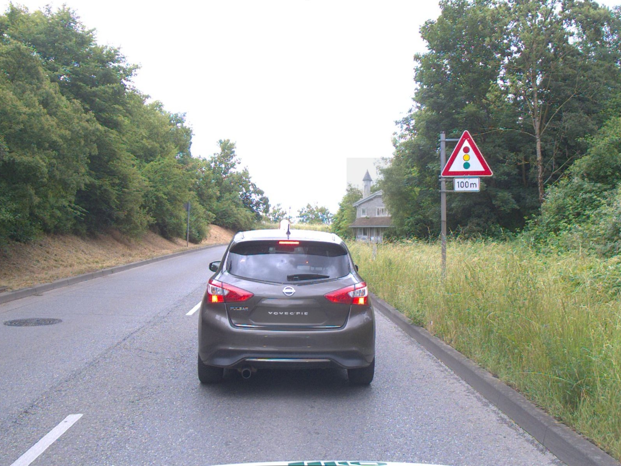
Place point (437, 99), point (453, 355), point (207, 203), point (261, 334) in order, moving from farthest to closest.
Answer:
point (207, 203) > point (437, 99) > point (453, 355) > point (261, 334)

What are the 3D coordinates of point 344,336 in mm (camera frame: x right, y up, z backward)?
(308, -899, -5748)

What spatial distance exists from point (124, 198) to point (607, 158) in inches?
811

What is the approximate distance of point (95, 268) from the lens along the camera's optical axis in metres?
19.0

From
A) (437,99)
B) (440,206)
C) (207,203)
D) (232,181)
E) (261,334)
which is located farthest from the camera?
(232,181)

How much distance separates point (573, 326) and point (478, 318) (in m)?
1.80

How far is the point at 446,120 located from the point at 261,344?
2647 centimetres

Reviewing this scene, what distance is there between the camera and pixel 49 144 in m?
15.5

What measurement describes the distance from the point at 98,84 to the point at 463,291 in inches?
817

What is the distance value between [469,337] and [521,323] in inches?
50.7

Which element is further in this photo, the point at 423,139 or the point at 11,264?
the point at 423,139

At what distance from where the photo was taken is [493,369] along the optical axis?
21.1 feet

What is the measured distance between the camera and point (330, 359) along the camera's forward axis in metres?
5.74

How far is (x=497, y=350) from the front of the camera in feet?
21.9

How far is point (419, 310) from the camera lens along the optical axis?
32.6 feet

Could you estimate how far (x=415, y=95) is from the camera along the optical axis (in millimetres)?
31510

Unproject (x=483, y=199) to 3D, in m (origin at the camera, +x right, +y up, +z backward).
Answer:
(9.72, 1.83, -35.36)

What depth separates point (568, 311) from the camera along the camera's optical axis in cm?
569

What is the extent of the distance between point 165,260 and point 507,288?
22.3m

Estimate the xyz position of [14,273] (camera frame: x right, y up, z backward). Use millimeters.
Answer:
(-7675, -1000, -16203)

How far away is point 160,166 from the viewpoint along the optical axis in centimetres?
3441

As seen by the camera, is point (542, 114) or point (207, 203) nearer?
point (542, 114)

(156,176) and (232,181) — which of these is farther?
(232,181)
